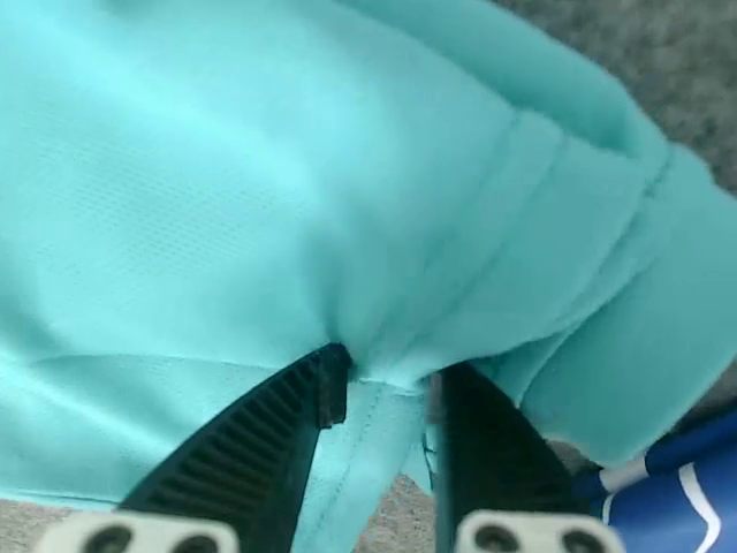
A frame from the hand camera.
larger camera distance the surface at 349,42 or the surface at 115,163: the surface at 115,163
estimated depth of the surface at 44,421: 15.0 centimeters
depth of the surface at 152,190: 10.8 centimeters
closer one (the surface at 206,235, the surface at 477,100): the surface at 477,100
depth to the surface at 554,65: 8.5 centimeters
